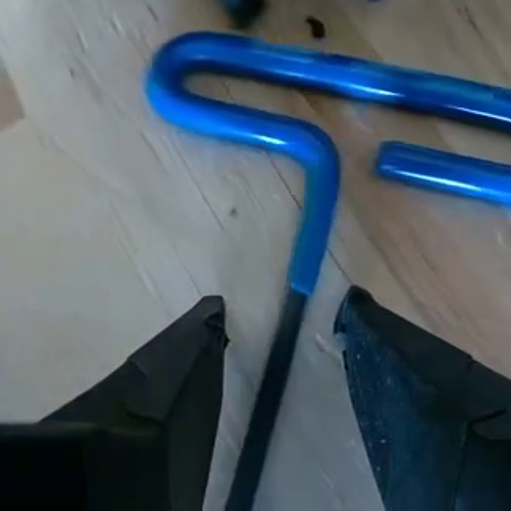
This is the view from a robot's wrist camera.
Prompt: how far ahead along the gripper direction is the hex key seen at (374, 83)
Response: 2.8 cm

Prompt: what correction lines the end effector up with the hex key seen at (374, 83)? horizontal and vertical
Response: 2.0 cm to the right; 4.7 cm up

